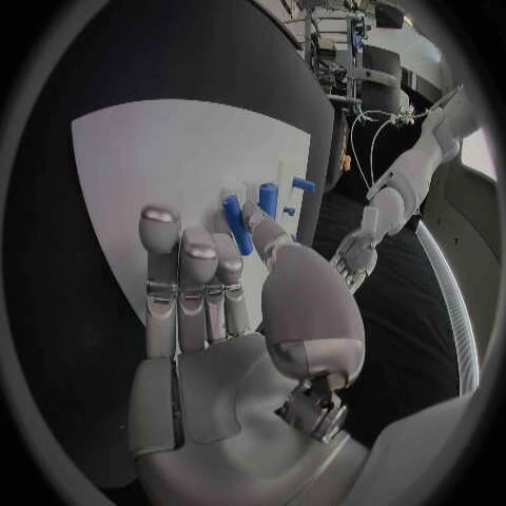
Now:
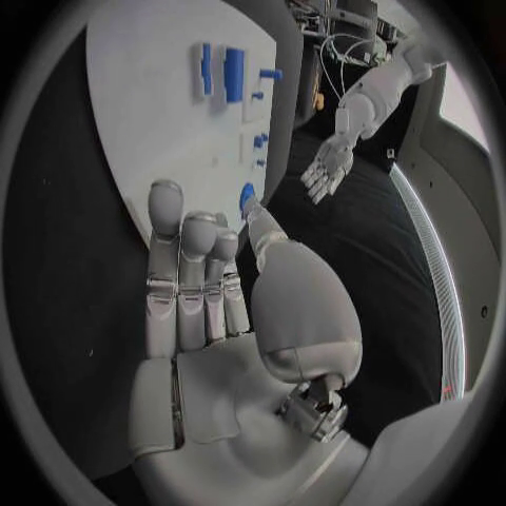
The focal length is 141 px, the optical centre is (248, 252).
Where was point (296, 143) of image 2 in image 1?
[324, 206]
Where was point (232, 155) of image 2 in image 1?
[258, 271]
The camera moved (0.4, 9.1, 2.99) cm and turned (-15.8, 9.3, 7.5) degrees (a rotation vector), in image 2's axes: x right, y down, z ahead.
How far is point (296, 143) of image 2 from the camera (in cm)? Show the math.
Match in image 1: (324, 206)
Lens distortion: too large to triangulate
Depth ≈ 186.4 cm
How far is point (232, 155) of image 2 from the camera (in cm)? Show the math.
Match in image 1: (258, 271)
Lens distortion: too large to triangulate
Depth ≈ 22.2 cm
